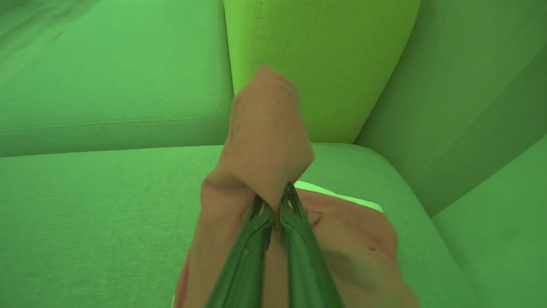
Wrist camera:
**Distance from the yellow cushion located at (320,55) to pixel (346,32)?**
about 48 millimetres

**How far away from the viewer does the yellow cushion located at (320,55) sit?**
about 342 millimetres

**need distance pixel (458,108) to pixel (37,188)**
about 632 millimetres

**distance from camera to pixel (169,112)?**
about 471 millimetres

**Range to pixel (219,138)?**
about 504 millimetres

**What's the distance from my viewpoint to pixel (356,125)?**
about 479 millimetres

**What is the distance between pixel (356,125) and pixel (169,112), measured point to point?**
about 423 millimetres

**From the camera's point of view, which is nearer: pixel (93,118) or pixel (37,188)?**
pixel (37,188)

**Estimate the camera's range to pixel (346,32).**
about 321 millimetres

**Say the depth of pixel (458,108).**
about 304 millimetres

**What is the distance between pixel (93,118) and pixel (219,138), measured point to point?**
about 266 millimetres

